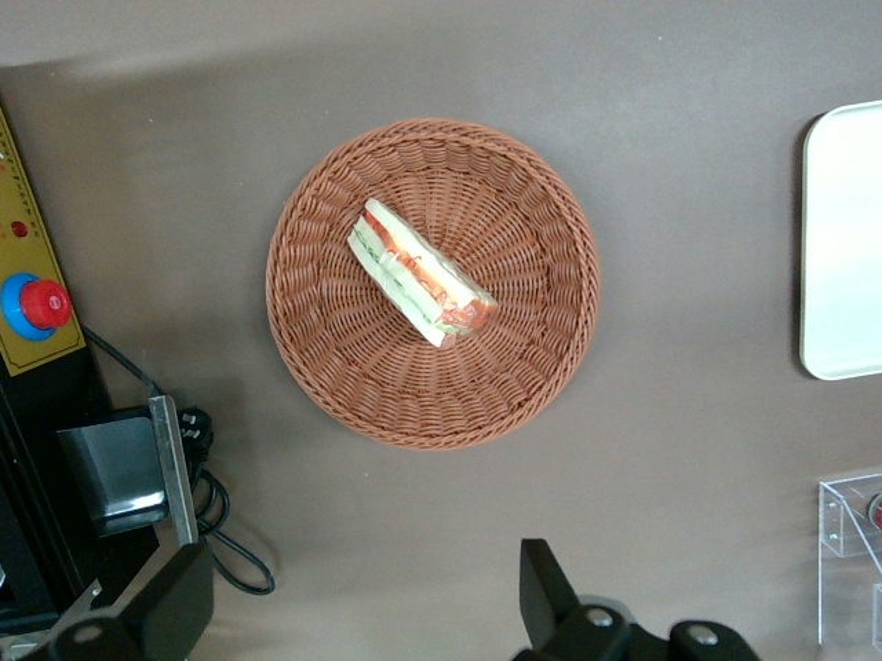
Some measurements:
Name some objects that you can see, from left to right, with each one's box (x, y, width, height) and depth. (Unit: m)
yellow emergency stop box: [0, 110, 85, 266]; 0.459 m
brown wicker basket: [266, 118, 333, 331]; 0.490 m
wrapped sandwich: [349, 198, 149, 149]; 0.405 m
white tray: [801, 102, 81, 278]; 0.542 m
clear acrylic box: [817, 468, 65, 190]; 0.615 m

